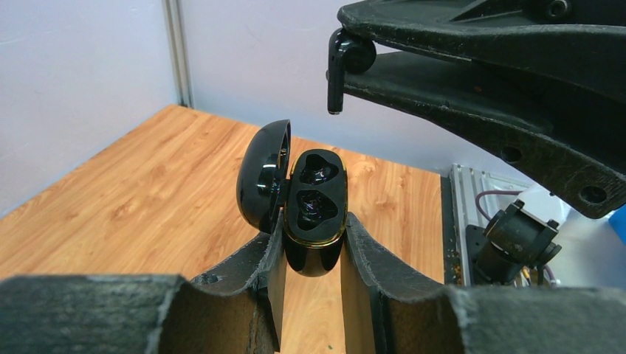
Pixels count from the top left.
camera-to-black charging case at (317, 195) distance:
12.1 cm.
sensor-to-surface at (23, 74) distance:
48.1 cm.
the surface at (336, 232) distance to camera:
10.8 cm.
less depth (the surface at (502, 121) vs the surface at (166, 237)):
The surface at (502, 121).
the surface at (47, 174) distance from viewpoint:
55.9 cm.
